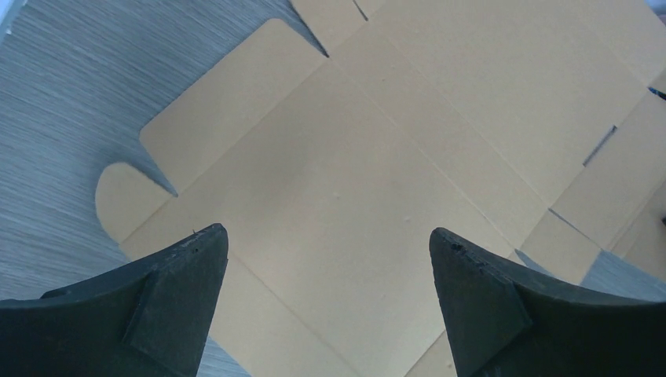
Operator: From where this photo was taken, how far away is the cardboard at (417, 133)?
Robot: 0.361 metres
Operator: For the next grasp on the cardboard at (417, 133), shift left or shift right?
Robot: right
